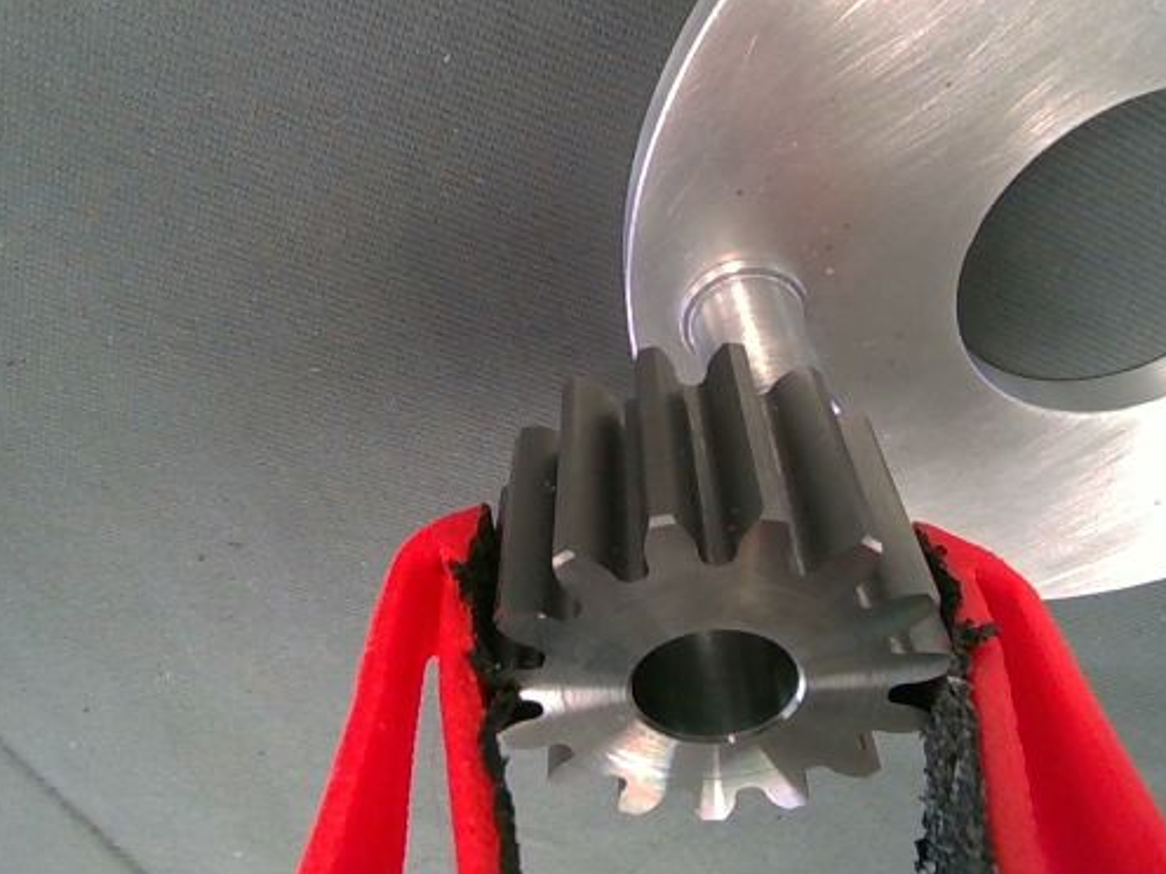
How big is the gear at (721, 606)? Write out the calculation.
True span ≈ 4.2 cm
Edges: (708, 371), (733, 809)
Span in the image = √((733 - 708)² + (809 - 371)²) = 439 px
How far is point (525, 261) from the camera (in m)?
0.120
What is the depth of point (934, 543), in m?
0.081
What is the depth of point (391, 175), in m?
0.112
